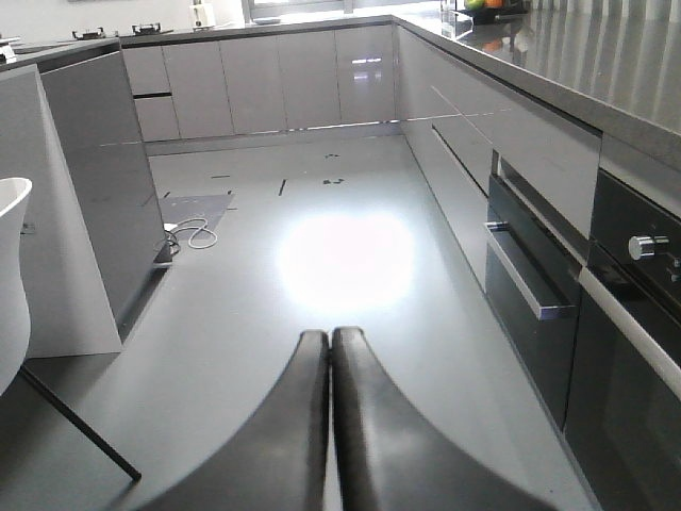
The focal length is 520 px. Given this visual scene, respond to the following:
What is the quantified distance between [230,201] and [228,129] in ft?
3.66

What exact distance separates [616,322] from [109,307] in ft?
4.62

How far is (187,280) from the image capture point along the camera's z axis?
2.10 meters

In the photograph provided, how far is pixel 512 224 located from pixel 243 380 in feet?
2.81

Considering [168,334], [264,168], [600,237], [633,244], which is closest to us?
[633,244]

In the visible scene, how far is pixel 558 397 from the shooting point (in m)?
1.12

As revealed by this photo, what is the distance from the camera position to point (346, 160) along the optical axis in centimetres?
338.0

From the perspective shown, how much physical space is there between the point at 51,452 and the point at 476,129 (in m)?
1.44

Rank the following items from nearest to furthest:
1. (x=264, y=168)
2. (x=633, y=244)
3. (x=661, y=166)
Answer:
1. (x=661, y=166)
2. (x=633, y=244)
3. (x=264, y=168)

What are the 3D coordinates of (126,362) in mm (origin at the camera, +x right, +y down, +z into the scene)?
(-623, 399, 1645)

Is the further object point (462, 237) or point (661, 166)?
point (462, 237)

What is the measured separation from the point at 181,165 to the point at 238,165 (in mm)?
439

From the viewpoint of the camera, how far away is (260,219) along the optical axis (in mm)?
2622

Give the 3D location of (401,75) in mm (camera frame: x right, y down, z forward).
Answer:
(477, -1014, 3371)

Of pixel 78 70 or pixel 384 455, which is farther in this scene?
pixel 78 70

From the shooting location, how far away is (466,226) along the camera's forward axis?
1.88m

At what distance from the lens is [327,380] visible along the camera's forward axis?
0.309ft

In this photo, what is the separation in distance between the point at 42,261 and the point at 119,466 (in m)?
0.69

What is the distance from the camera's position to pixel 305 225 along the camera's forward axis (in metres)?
2.50

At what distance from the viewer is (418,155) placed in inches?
118.00

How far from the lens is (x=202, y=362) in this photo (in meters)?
1.61

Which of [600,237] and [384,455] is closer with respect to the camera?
[384,455]

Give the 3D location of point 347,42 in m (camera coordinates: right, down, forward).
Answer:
(0.138, -1.292, 3.558)
